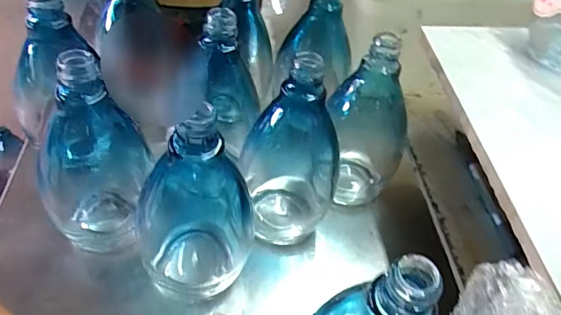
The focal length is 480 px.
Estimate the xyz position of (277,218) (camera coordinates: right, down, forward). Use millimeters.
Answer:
(-2, 49, 385)

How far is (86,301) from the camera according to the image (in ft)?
1.077

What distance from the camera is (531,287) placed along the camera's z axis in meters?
0.206

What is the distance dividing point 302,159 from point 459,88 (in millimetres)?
140

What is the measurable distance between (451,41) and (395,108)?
0.221 ft

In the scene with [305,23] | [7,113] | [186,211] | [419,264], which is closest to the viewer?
[419,264]

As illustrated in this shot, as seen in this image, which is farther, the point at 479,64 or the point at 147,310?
the point at 479,64

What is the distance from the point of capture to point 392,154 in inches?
17.35

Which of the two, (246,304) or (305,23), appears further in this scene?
(305,23)

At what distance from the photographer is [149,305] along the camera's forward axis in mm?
335

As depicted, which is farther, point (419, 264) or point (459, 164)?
point (459, 164)

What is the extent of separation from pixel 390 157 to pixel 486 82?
0.118 meters

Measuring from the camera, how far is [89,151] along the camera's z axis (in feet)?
1.256

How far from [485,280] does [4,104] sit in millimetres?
1693

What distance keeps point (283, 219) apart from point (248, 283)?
2.41 inches

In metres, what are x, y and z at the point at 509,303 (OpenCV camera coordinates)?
(0.097, 0.062, 0.205)

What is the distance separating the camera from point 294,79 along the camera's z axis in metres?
0.309

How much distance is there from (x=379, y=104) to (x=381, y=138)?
0.047 metres

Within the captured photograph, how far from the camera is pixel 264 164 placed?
1.392 feet

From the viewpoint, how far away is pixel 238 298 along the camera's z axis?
334 mm

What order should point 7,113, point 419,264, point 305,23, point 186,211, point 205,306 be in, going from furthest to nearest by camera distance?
point 7,113 → point 305,23 → point 186,211 → point 205,306 → point 419,264

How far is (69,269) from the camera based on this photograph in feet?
1.124

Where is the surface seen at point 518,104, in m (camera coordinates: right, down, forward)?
(0.169, -0.038, 0.341)
